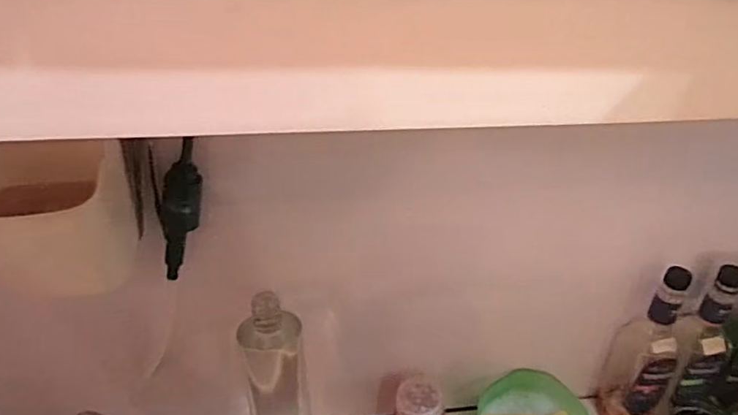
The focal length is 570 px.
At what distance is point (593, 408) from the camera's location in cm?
80.4

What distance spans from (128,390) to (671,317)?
689 mm

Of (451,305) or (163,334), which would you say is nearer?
(163,334)

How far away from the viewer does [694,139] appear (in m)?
0.731

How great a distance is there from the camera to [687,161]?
0.738m

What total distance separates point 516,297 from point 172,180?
47.4 cm

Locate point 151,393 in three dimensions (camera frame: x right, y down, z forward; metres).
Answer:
(-0.264, 0.230, 0.710)

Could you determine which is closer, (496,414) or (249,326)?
(249,326)

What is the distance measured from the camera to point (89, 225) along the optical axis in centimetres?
42.7

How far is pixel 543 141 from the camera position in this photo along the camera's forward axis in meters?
0.740

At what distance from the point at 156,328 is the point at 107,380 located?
121mm

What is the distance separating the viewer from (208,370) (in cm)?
69.6

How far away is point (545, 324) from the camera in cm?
78.0

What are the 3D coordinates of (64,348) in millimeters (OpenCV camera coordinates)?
(-362, 170, 706)

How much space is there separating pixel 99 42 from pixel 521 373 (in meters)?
0.719

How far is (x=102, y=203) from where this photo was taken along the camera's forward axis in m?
0.429

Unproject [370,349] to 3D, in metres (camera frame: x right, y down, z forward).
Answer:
(0.003, 0.189, 0.741)

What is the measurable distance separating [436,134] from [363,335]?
10.78 inches

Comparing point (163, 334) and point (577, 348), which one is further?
point (577, 348)

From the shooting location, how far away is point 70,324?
2.289 feet

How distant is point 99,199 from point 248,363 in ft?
1.018
